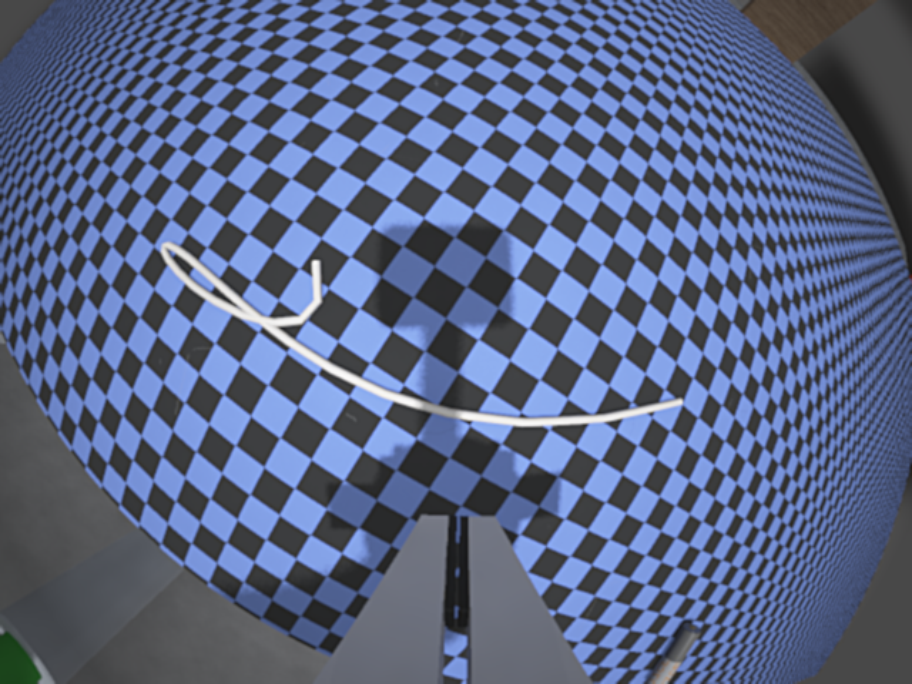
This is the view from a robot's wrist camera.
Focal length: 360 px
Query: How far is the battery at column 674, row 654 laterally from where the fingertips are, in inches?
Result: Right by 5.2 in.
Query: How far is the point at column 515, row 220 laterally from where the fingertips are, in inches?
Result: Right by 0.9 in.
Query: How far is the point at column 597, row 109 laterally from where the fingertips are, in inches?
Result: Right by 2.9 in.
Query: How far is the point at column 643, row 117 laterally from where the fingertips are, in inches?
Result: Right by 4.1 in.
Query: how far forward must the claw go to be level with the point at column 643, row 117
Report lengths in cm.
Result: 12.9 cm.
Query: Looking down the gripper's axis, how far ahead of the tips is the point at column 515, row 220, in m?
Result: 0.082 m.
